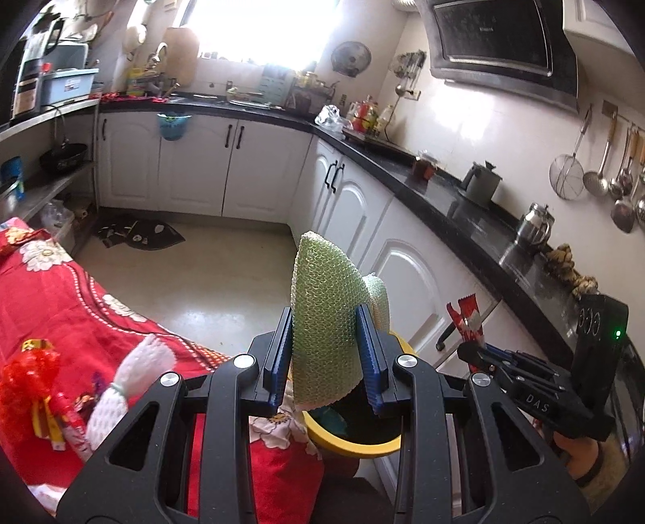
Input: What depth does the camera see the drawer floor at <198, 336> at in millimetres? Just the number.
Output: No drawer floor in this image.
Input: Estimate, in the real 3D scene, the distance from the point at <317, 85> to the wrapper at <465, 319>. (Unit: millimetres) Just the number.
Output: 1779
